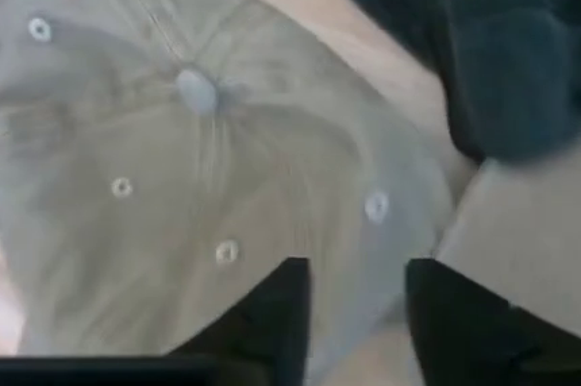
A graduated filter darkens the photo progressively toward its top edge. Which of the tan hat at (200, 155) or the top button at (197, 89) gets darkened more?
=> The top button.
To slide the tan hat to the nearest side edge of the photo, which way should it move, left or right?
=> Left.
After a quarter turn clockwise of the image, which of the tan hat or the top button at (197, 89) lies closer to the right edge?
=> The top button.
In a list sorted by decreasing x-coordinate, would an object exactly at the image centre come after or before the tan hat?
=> Before.
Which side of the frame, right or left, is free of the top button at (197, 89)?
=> Right.
